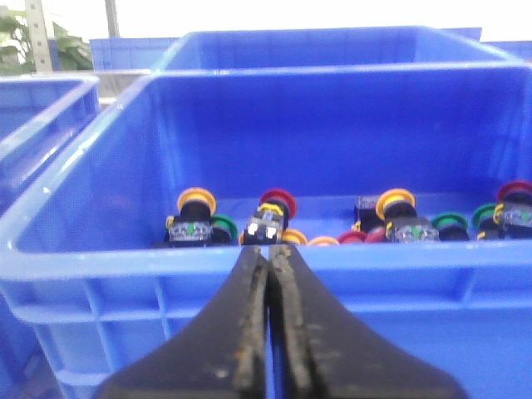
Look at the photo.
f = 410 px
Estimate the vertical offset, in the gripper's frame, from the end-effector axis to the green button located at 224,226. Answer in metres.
down 0.106
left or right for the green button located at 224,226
left
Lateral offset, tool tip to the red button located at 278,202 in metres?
right 0.015
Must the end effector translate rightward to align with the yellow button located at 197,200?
no
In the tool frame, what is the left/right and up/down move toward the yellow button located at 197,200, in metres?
left 0.064, then down 0.085
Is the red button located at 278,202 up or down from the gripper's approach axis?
down
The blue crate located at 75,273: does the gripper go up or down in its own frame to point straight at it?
down
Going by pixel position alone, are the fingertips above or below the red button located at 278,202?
below
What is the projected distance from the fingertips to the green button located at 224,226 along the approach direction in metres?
0.258
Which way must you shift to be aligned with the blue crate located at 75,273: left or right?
left
